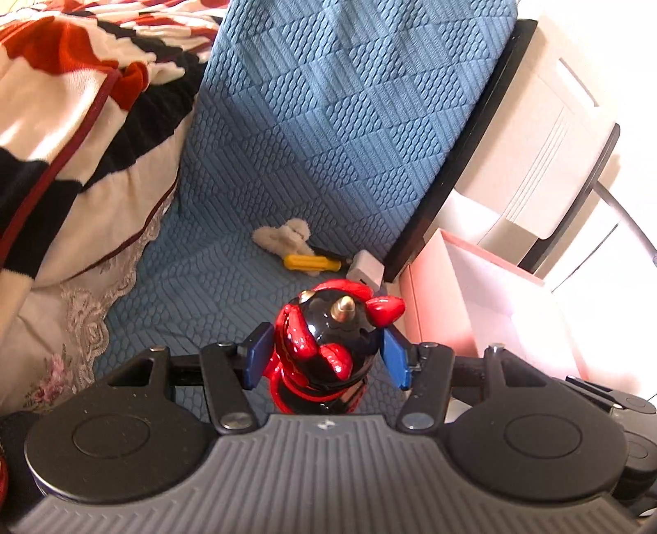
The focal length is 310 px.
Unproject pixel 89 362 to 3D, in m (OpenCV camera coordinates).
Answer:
(-0.232, 0.099, 0.218)

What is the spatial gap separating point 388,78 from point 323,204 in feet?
0.69

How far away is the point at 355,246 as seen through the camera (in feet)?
1.66

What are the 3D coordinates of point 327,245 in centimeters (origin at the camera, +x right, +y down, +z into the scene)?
(-0.3, -2.5, 50.3)

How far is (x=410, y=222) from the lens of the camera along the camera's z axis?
477 millimetres

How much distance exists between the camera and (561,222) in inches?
19.97

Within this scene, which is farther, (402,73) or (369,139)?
(369,139)

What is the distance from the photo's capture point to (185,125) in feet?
1.21

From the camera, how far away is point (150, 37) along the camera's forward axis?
1.122 ft

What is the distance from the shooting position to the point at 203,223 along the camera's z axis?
0.43m

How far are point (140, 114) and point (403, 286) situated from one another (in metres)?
0.47

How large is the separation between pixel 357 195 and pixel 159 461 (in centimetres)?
43.6

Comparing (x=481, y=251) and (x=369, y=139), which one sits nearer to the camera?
(x=369, y=139)

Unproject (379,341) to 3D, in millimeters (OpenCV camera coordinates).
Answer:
(23, 37, 138)

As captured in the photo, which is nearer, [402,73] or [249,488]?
[249,488]

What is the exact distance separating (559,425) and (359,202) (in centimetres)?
42.8

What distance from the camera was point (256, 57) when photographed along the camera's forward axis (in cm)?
32.0

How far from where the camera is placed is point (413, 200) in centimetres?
45.3

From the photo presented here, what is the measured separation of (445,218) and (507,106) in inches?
35.02

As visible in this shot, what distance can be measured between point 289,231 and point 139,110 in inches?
10.24

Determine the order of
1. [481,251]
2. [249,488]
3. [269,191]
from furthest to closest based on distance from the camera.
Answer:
[481,251] → [269,191] → [249,488]

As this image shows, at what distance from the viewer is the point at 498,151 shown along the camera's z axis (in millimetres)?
403

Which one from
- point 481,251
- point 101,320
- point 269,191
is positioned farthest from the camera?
point 481,251
